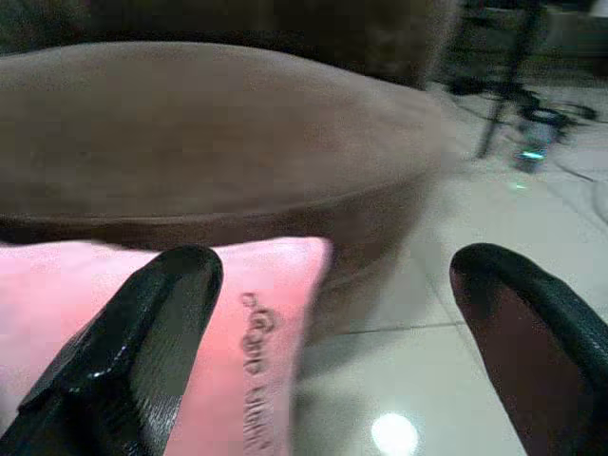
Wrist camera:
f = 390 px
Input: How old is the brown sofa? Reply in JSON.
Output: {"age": null, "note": "can't tell from the photo"}
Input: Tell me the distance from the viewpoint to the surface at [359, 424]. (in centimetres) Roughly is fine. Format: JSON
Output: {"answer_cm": 57}
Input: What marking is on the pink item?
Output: It has a line of dark, decorative lettering running along it.
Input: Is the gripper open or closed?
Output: It's open.
